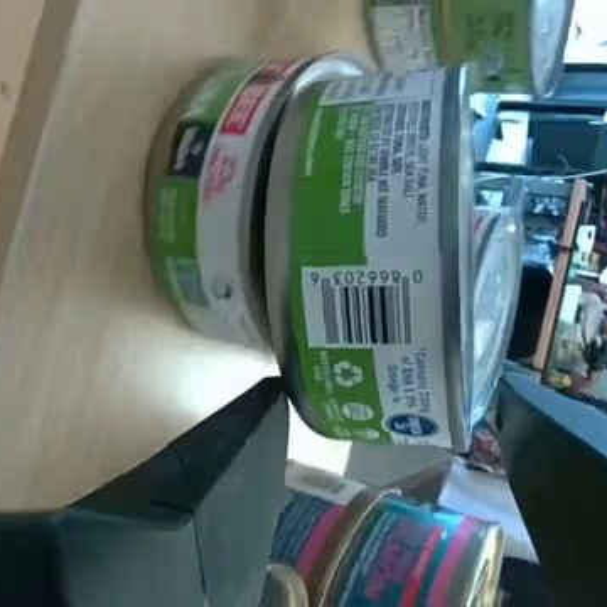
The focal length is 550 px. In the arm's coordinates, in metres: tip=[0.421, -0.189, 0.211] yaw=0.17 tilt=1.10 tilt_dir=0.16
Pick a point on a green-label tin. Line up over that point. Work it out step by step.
Green-label tin: at (381, 253)
Spot straight below the gripper: (390, 393)
Error right in the picture ≈ 0.002 m
Error up in the picture ≈ 0.028 m
Picture right, in the arm's axes = (cos(yaw), sin(yaw)) = (cos(0.17), sin(0.17)) = (0.986, 0.169)
Picture up, in the arm's axes = (-sin(yaw), cos(yaw)) = (-0.169, 0.986)
Move = error right × picture right + error up × picture up = 0.002 × (0.986, 0.169) + 0.028 × (-0.169, 0.986) = (-0.003, 0.028) m
New position = tip + move = (0.421, -0.189) + (-0.003, 0.028) = (0.418, -0.161) m
Distance to move = √((-0.003)² + 0.028²) = 0.028 m
Lined up before moving (within 0.02 m)? 0.028 ≥ 0.02, so no
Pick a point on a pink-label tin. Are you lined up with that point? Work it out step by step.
Pink-label tin: at (390, 548)
Spot straight below the gripper: (390, 393)
Error right in the picture ≈ 0.036 m
Error up in the picture ≈ -0.080 m
Picture right, in the arm's axes = (cos(yaw), sin(yaw)) = (cos(0.17), sin(0.17)) = (0.986, 0.169)
Picture up, in the arm's axes = (-sin(yaw), cos(yaw)) = (-0.169, 0.986)
Move = error right × picture right + error up × picture up = 0.036 × (0.986, 0.169) + (-0.080) × (-0.169, 0.986) = (0.049, -0.073) m
New position = tip + move = (0.421, -0.189) + (0.049, -0.073) = (0.470, -0.262) m
Distance to move = √(0.049² + (-0.073)²) = 0.088 m
Lined up (within 0.02 m)? 0.088 ≥ 0.02, so no
